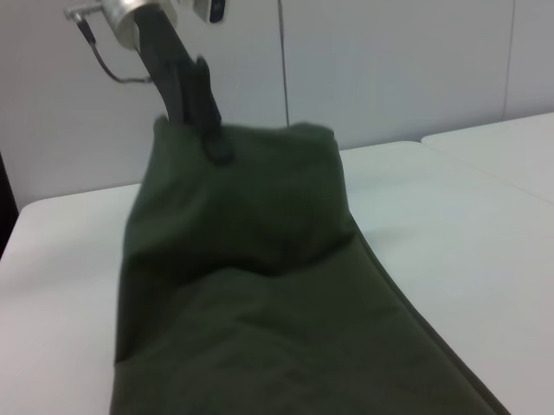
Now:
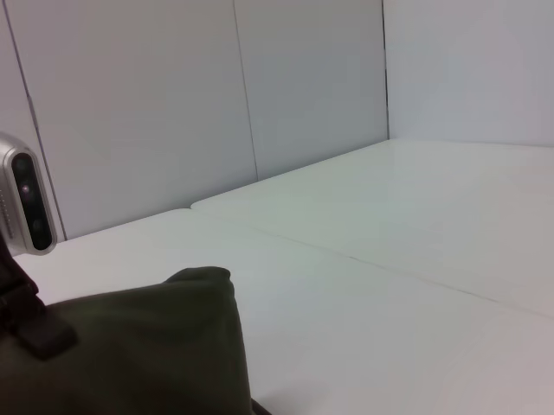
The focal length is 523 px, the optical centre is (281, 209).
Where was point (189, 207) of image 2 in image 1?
[419, 140]
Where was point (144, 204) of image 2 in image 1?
[371, 131]
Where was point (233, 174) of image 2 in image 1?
[475, 108]
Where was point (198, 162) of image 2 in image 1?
[438, 91]
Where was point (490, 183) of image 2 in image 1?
out of view
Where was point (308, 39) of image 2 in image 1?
out of view
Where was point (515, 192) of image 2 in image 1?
out of view
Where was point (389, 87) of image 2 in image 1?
out of view
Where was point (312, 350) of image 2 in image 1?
out of view
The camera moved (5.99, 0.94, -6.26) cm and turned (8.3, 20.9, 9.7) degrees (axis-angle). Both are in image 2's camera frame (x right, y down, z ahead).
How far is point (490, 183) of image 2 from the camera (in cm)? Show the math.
Same point in image 1: out of view, so can't triangulate
Depth by eye ≈ 85.2 cm
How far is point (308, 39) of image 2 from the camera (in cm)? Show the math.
Same point in image 1: out of view, so can't triangulate
Depth by eye ≈ 109.3 cm
